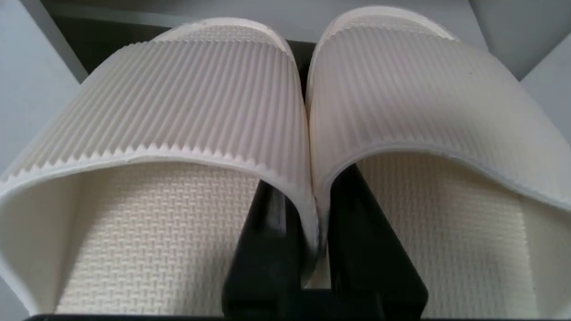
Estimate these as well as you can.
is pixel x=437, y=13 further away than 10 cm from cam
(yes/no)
Yes
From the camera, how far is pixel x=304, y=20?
Looks like 22.9 cm.
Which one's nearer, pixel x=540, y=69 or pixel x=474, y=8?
It's pixel x=540, y=69.
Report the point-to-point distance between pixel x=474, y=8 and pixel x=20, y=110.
I get 38.1 cm.
